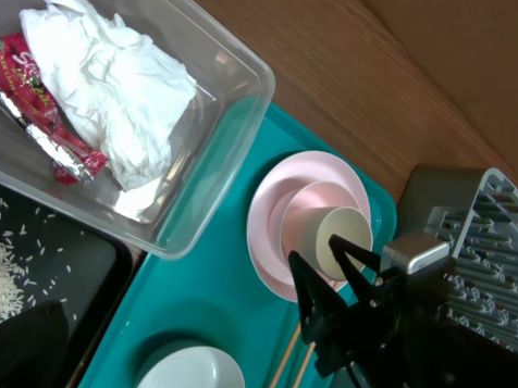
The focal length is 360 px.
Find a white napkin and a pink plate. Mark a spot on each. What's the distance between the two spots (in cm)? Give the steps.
White napkin: at (121, 86), depth ≈ 32.0 cm
Pink plate: at (312, 166), depth ≈ 43.6 cm
Offset in the image plane ≈ 20.8 cm
Depth offset = 43.6 − 32.0 = 11.6 cm
Distance = √(offset in the image plane² + depth offset²) = √(20.8² + 11.6²) = 23.8 cm
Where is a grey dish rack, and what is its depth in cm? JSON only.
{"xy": [515, 298], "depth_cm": 58.3}
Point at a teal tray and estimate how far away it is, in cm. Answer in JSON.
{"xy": [198, 297], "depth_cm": 39.6}
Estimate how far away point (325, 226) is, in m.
0.351
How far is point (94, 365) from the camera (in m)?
0.346
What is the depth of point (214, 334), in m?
0.406
